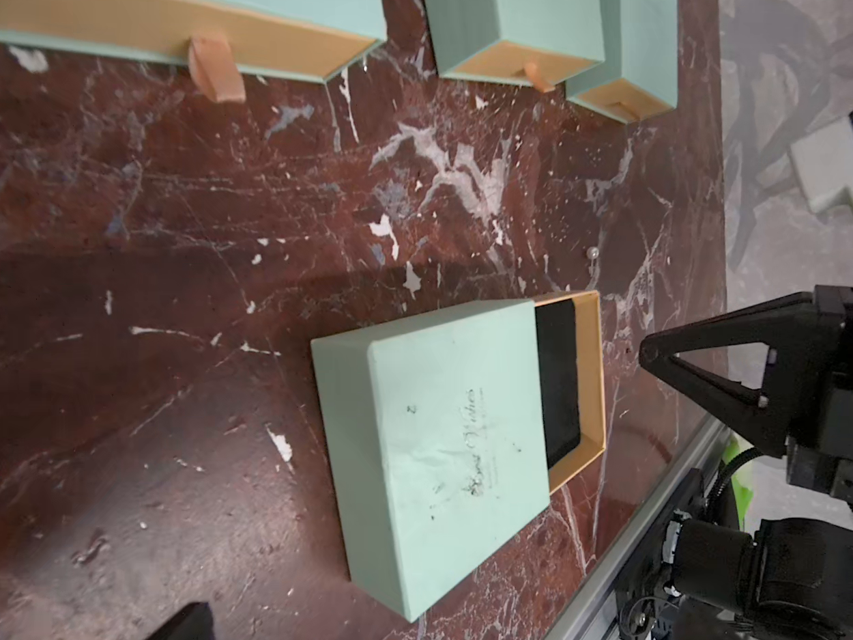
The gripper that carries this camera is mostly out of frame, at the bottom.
claw alignment to the box at (296, 12): 37 millimetres left, then 110 millimetres up
the box at (296, 12) distance from lens: 118 millimetres
